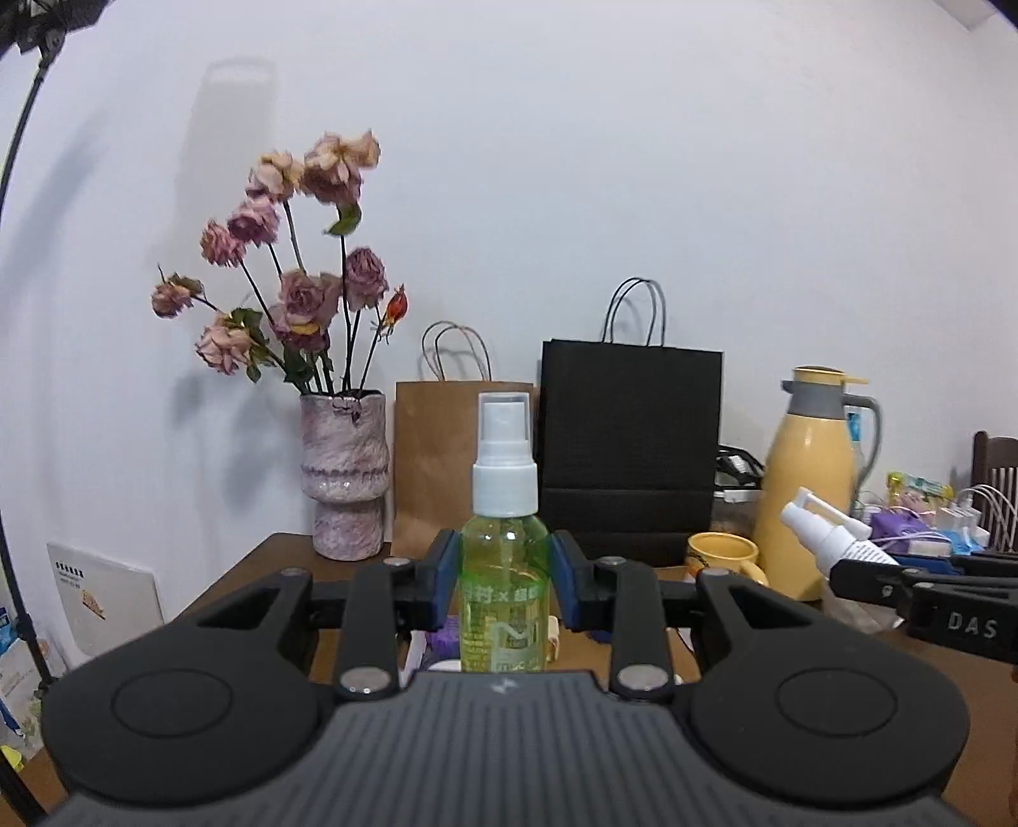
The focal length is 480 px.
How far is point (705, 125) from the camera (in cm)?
67.9
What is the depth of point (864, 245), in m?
0.71
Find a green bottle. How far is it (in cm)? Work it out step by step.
Pixel: (503, 567)
Edge pixels: (461, 532), (547, 532)
Size in pixels = 547 - 461 = 86 px
Real size ~ 2.8 cm
Depth = focal length * real size / size in pixels = 480 * 2.8 / 86 = 15.6 cm
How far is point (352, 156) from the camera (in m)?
0.40
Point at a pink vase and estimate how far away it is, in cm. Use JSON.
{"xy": [344, 469], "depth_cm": 62.0}
